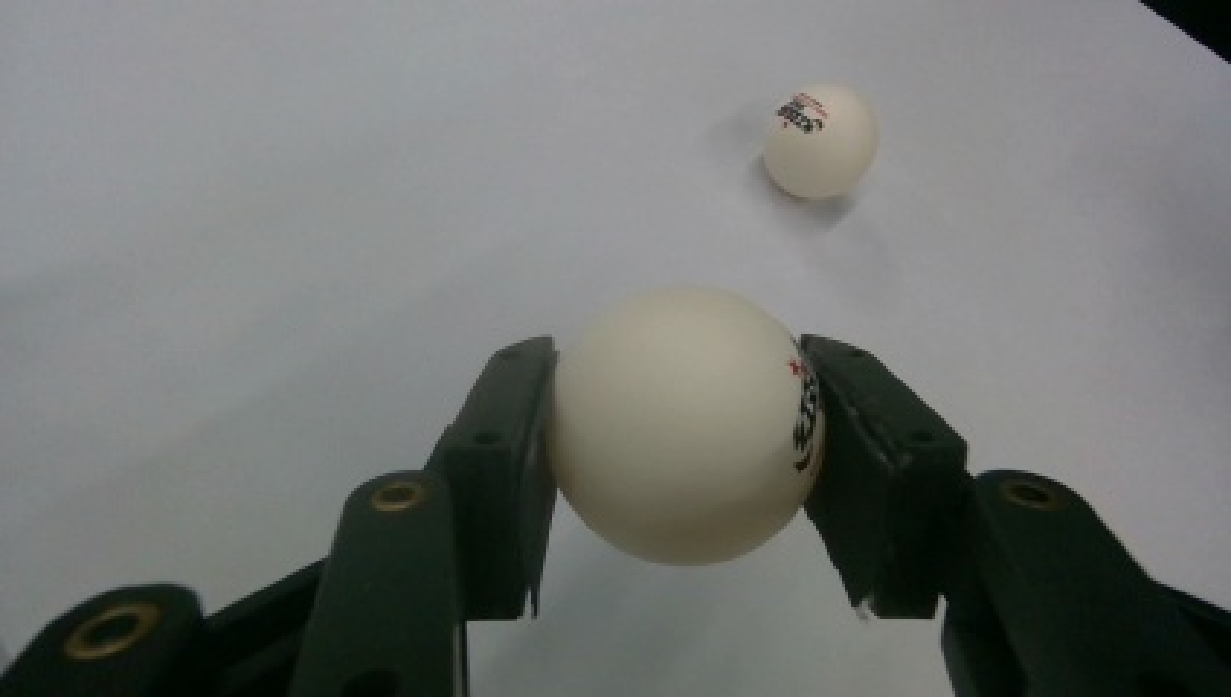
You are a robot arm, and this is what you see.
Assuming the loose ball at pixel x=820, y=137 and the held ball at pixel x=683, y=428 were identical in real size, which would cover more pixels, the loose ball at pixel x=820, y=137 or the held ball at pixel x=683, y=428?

The held ball

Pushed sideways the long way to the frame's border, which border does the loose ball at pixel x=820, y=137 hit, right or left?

Left

